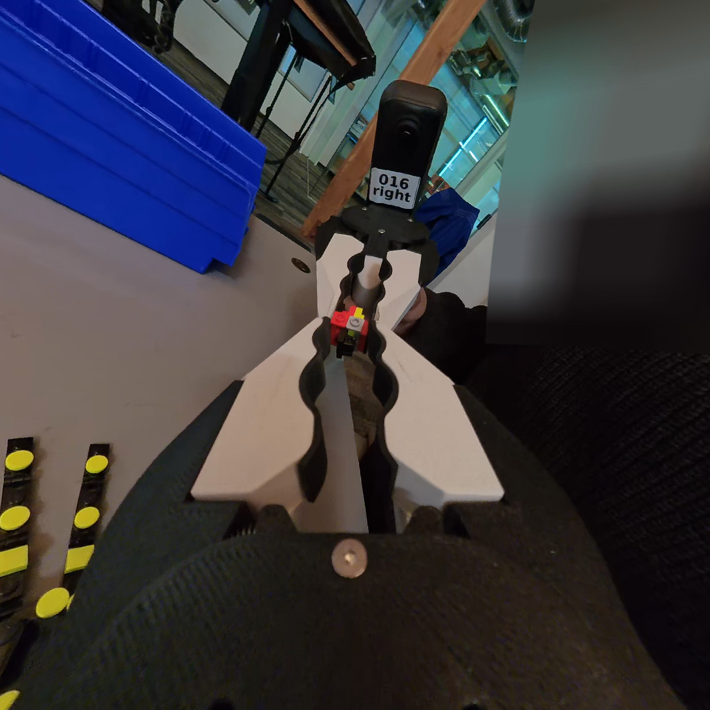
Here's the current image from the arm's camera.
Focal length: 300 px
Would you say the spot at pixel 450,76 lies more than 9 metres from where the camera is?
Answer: no
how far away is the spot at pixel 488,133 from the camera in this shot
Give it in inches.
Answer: about 194.1 inches
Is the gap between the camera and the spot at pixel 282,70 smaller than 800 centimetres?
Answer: yes
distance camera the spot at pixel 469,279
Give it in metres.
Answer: about 2.844 metres
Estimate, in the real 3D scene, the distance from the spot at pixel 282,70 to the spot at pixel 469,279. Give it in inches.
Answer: about 171.1 inches
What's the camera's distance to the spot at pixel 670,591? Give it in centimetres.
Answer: about 14.2 centimetres
